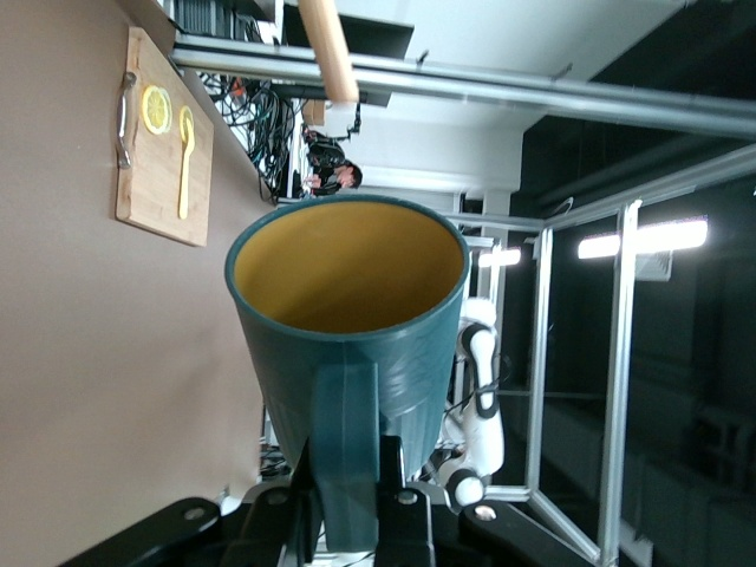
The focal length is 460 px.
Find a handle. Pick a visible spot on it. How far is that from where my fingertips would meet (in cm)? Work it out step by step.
Where the fingertips would meet: pixel (352, 461), depth ≈ 16.4 cm
Handle: pixel (345, 401), depth ≈ 12.1 cm
Ahead = object depth - fingertip depth = 12.1 - 16.4 = -4.3 cm
Right of the fingertips ≈ 0.1 cm
Down from the fingertips ≈ -3.3 cm
Distance = √(ahead² + right² + down²) = √((-4.3)² + 0.1² + (-3.3)²) = 5.4 cm
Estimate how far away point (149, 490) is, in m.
0.720
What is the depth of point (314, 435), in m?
0.117
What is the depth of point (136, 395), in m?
0.651
